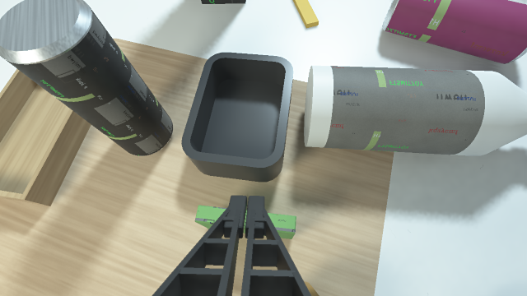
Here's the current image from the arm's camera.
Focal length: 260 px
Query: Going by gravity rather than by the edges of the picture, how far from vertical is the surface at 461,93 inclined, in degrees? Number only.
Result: 81
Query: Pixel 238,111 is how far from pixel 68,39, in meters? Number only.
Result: 0.148
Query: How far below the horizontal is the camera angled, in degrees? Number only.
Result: 66
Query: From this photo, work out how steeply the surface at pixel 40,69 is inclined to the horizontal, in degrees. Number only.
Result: 90
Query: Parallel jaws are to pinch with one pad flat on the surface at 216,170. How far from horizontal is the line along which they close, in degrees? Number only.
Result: 0
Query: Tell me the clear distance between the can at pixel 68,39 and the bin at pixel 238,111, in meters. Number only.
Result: 0.027
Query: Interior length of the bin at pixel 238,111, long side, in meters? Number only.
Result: 0.100
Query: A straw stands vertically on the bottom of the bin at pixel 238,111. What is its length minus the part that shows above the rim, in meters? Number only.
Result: 0.032
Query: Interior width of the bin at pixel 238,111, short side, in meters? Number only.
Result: 0.071
